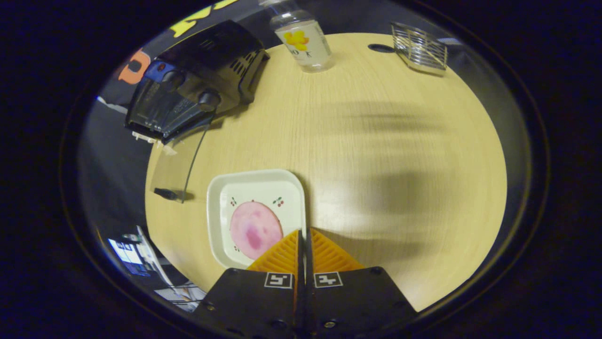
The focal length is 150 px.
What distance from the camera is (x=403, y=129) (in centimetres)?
12.2

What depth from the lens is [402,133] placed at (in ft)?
0.401

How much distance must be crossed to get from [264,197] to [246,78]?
0.684 ft

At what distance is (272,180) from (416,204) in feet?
0.474

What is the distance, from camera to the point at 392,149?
124mm

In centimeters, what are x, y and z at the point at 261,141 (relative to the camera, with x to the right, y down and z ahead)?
(-5.4, -4.6, 18.0)

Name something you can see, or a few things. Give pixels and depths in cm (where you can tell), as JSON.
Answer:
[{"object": "bottle", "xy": [303, 40]}, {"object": "pale wooden bench", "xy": [385, 141], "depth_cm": 12.8}]

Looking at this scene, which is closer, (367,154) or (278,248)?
(278,248)

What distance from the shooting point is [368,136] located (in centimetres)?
13.4

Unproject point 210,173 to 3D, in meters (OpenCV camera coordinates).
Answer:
(-0.145, -0.005, 0.208)

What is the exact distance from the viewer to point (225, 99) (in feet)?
0.556

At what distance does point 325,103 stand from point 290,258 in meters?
0.174

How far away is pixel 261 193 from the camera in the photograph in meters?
0.164

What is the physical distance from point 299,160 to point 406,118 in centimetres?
12.2

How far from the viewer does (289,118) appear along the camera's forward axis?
0.564 ft

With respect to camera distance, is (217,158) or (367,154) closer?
(367,154)

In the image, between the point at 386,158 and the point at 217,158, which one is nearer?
the point at 386,158

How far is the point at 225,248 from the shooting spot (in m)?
0.168
